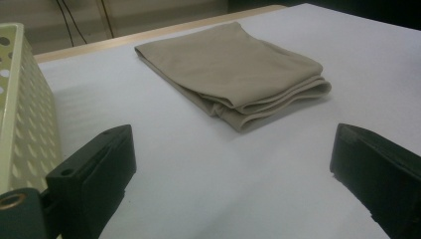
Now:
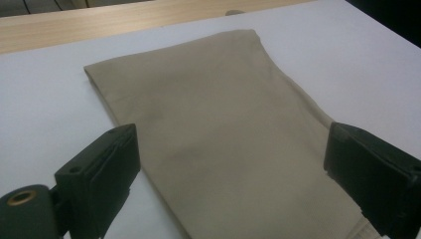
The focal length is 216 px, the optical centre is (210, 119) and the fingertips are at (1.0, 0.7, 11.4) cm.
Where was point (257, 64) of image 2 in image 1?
[240, 37]
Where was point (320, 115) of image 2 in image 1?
[282, 51]
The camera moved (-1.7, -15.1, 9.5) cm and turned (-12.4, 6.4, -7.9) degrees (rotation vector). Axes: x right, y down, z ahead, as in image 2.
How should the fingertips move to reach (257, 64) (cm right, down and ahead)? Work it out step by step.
In image 1: (240, 37)
Lens distortion: small
Without the rotation = (240, 37) rotated by (12.4, -6.4, 7.9) degrees = (233, -17)
Shift in y = -17 - 64 = -81 px
Pixels from centre = -17 - 119 = -136 px
Depth = (focal length × move down - pixels from centre × move ahead) / shift = (216 × (-15.1) - (-136) × 9.5) / (-81) = (-3261.6 - (-1292)) / (-81) = -1969.6 / (-81) = 24.3 cm
Right of the camera = (x - centre x) × depth / focal length = (257 - 210) × 24.3 / 216 = 5.3 cm
Down from the camera = (y - centre y) × depth / focal length = (64 - 119) × 24.3 / 216 = -6.2 cm
From the fingertips = (right, down, depth) - fingertips = (5.3, -6.2, 24.3) - (1.0, 0.7, 11.4) = (4.3, -6.9, 12.9) cm
Between the fingers? no
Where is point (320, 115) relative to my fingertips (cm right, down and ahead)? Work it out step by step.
In image 1: (282, 51)
Lens distortion: small
Without the rotation = (282, 51) rotated by (12.4, -6.4, 7.9) degrees = (274, 9)
Shift in y = 9 - 115 = -106 px
Pixels from centre = 9 - 119 = -110 px
Depth = (focal length × move down - pixels from centre × move ahead) / shift = (216 × (-15.1) - (-110) × 9.5) / (-106) = (-3261.6 - (-1045)) / (-106) = -2216.6 / (-106) = 20.9 cm
Right of the camera = (x - centre x) × depth / focal length = (320 - 210) × 20.9 / 216 = 10.6 cm
Down from the camera = (y - centre y) × depth / focal length = (115 - 119) × 20.9 / 216 = -0.4 cm
From the fingertips = (right, down, depth) - fingertips = (10.6, -0.4, 20.9) - (1.0, 0.7, 11.4) = (9.6, -1.1, 9.5) cm
Between the fingers? no
